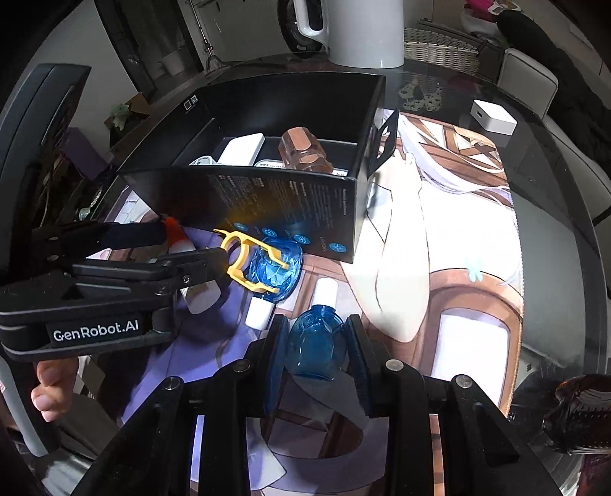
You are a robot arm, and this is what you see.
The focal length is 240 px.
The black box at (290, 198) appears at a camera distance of 10.1 centimetres.
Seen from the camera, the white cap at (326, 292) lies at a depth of 14.0 centimetres.
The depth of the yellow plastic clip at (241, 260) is 14.5 centimetres.
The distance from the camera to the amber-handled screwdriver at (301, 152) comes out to 13.0 centimetres.
